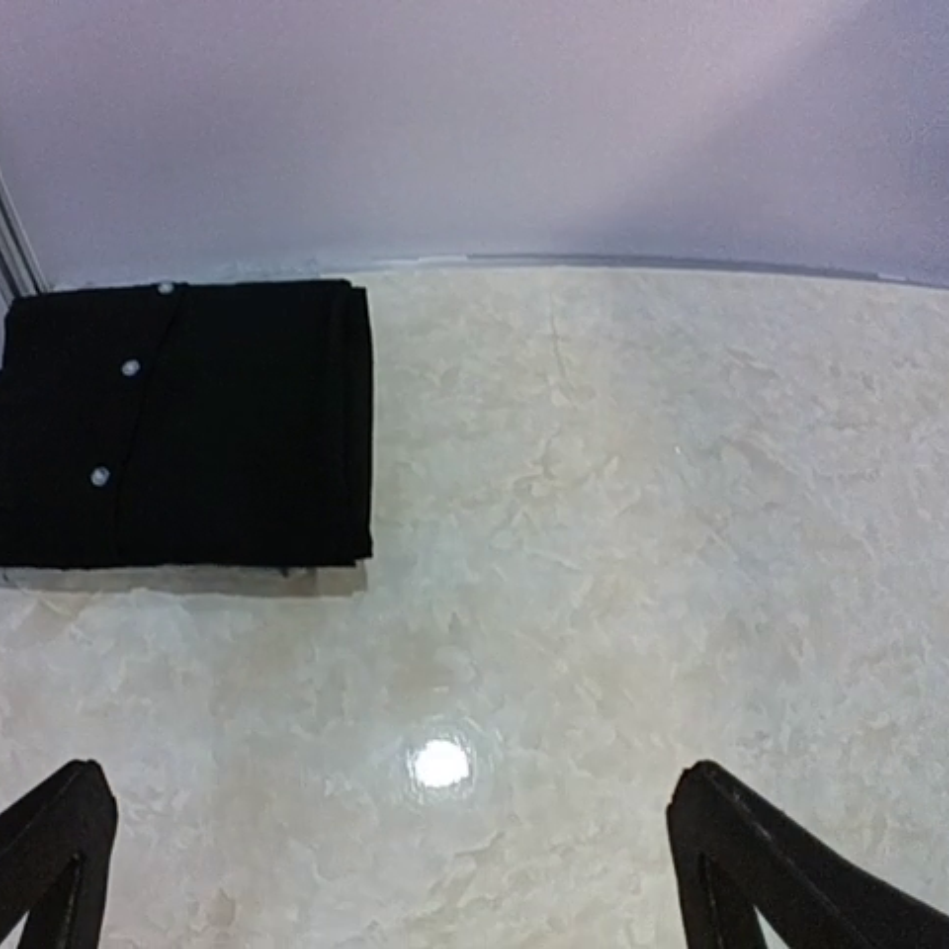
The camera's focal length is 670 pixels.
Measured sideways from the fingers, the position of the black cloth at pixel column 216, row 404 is 10.7 cm to the left.
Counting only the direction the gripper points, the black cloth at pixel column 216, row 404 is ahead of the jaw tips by 31.8 cm.
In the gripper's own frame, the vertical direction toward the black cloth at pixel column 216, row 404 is down.
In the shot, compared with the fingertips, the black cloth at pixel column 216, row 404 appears higher.
